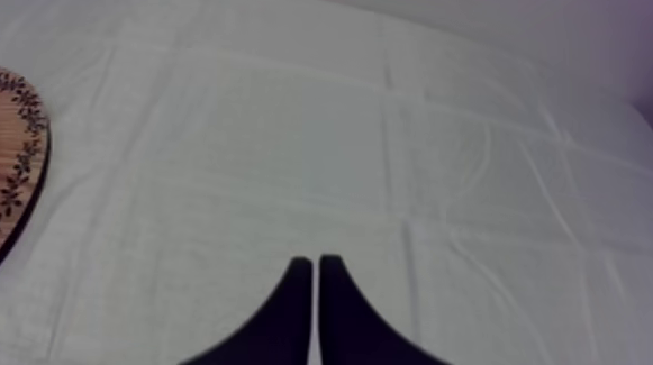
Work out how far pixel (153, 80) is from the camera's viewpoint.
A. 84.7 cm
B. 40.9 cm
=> B
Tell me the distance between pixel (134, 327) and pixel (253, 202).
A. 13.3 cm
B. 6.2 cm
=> A
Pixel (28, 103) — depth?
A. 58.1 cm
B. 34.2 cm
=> B
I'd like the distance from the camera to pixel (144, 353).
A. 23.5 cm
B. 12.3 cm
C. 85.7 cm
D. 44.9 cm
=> A
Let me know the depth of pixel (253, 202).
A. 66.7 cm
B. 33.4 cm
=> B
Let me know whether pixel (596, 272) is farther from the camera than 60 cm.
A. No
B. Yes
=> A
